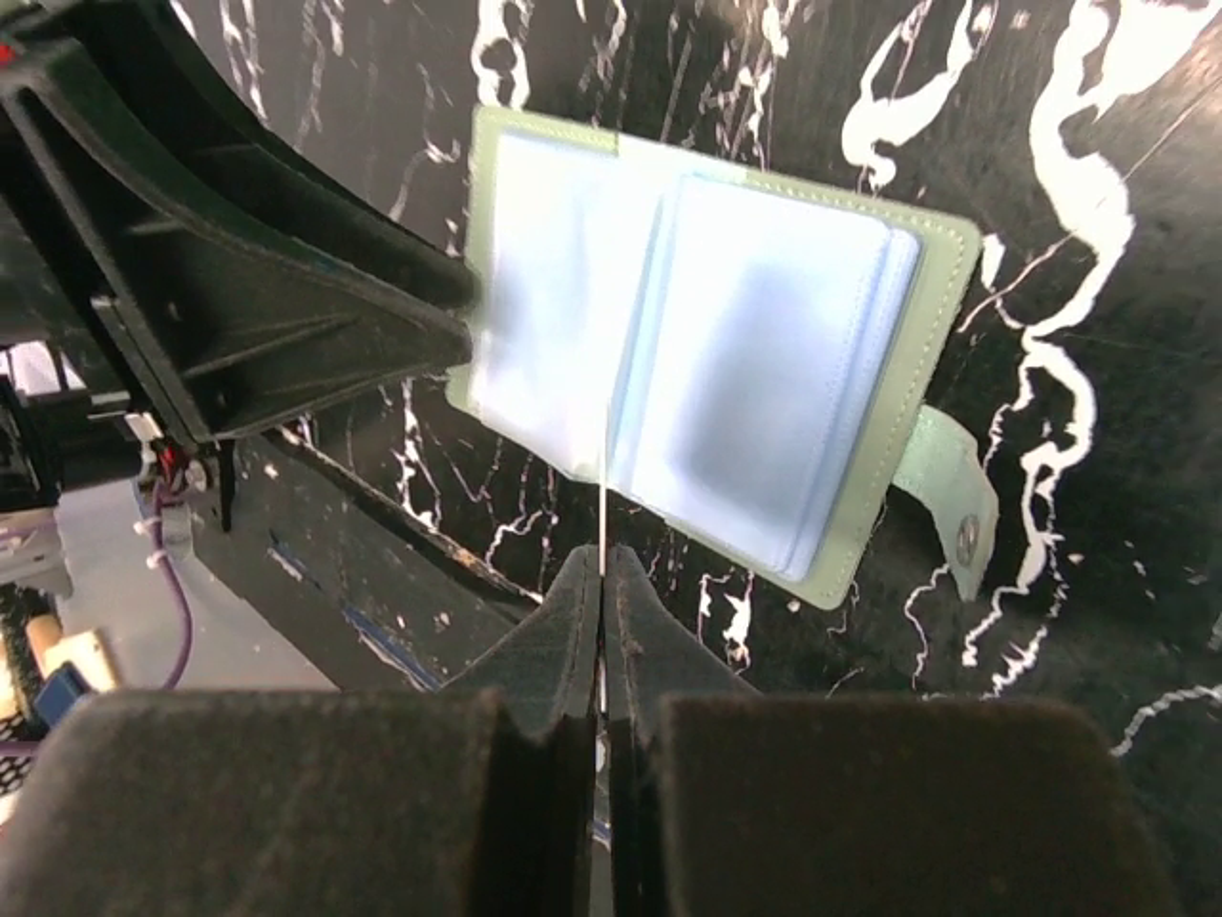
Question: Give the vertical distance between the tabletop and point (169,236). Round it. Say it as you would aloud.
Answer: ten centimetres

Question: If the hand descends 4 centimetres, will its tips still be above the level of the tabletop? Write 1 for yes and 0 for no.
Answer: 1

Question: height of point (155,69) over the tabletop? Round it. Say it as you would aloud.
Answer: nine centimetres

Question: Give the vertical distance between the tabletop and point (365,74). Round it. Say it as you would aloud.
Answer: zero centimetres

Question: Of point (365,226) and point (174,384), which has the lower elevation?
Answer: point (365,226)

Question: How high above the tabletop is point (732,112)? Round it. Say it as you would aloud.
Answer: zero centimetres

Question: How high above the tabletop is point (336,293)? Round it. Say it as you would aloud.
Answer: six centimetres

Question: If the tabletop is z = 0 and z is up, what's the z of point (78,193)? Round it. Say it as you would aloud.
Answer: twelve centimetres

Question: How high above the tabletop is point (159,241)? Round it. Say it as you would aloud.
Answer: ten centimetres

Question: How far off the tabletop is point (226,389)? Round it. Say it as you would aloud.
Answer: eight centimetres

